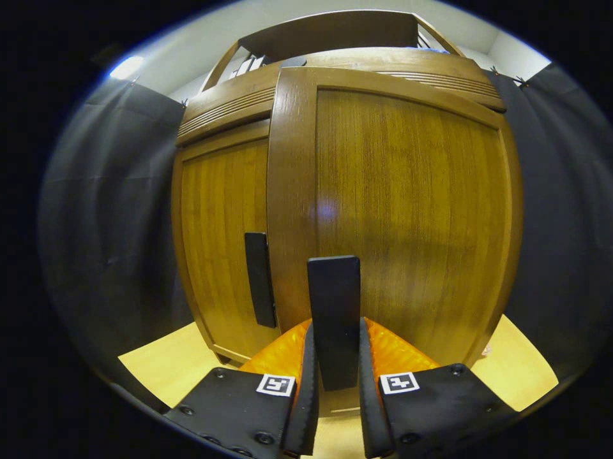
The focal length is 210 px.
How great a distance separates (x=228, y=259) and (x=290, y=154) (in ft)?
0.710

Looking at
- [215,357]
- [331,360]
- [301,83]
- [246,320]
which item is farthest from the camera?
[215,357]

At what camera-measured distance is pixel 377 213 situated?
18.1 centimetres

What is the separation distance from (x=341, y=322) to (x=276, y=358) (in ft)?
0.167

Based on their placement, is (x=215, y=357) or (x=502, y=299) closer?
(x=502, y=299)

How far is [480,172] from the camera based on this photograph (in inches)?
6.36

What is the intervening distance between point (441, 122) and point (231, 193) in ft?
0.972

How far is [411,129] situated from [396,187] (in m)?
0.076

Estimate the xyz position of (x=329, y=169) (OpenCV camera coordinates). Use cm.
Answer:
(1.9, -6.2, 17.8)

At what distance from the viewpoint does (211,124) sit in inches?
11.16

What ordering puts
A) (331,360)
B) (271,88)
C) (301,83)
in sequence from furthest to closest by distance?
1. (271,88)
2. (301,83)
3. (331,360)

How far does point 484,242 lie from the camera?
171 millimetres

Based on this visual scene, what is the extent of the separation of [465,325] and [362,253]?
202 mm

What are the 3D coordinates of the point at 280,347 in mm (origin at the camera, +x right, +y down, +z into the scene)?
(-18, 78, 100)

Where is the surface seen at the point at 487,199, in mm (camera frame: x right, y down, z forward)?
(205, -42, 164)

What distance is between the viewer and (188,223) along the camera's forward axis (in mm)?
343

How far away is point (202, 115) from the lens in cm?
30.4

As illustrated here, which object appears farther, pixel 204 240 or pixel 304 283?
pixel 204 240

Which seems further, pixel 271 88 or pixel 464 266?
pixel 271 88

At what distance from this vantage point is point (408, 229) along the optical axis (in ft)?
0.592

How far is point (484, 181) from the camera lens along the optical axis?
162mm

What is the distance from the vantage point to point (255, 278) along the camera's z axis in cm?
24.8

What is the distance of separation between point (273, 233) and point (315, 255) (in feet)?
0.136
